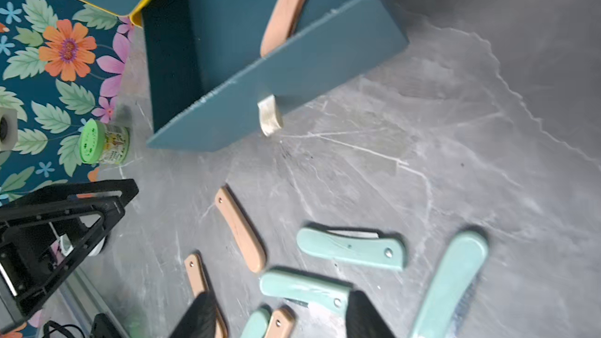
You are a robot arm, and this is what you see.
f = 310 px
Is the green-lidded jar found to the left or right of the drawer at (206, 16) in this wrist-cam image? left
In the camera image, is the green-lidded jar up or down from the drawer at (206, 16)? down
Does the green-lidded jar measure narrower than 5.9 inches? yes
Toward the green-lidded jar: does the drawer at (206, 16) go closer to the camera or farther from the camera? farther
